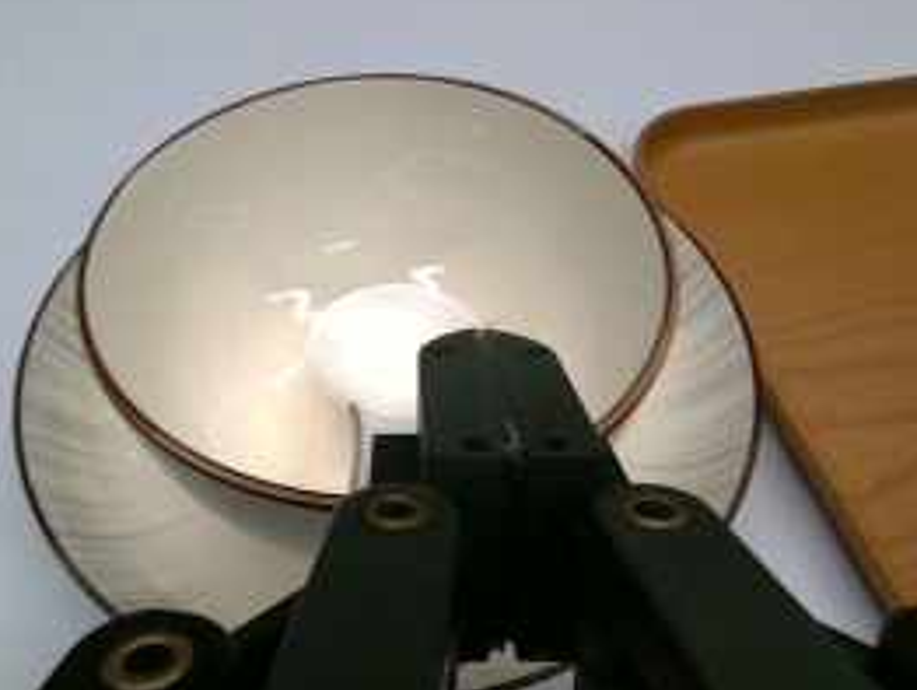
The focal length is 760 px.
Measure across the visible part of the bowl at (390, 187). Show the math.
True size ≈ 11.1 cm
Edge pixels: (93, 355), (646, 203)
Size in pixels = √((646 − 93)² + (355 − 203)²) = 574 px
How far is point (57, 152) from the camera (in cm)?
28.4
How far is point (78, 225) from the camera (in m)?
0.26
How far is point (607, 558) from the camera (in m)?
0.07
